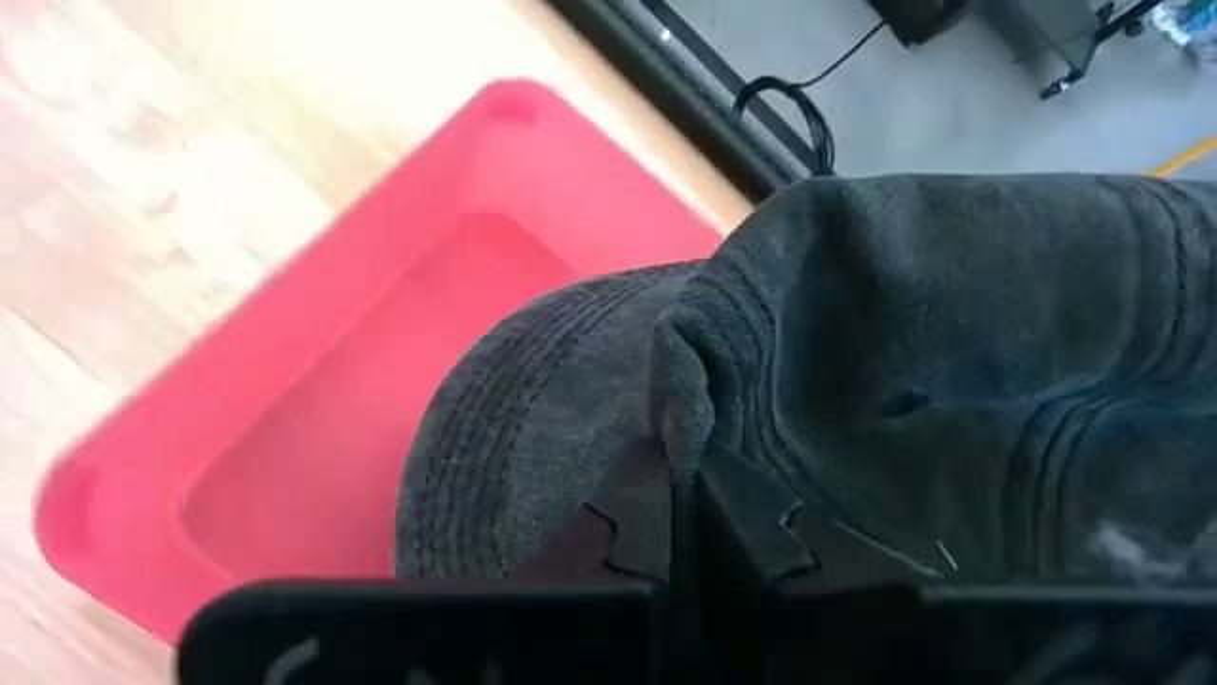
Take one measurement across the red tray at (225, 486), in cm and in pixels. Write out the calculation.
True span ≈ 20.4 cm
Edge pixels: (117, 609), (631, 161)
Span in pixels = sqrt((631 - 117)^2 + (609 - 161)^2) = 682 px
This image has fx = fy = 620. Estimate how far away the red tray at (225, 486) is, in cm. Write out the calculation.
Depth = focal length * true span / span in pixels = 620 * 20.4 / 682 = 18.5 cm
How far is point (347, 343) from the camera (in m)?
0.219
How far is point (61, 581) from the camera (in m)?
0.169
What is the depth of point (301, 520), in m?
0.197
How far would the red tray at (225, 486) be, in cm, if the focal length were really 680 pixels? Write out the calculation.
Depth = focal length * true span / span in pixels = 680 * 20.4 / 682 = 20.3 cm
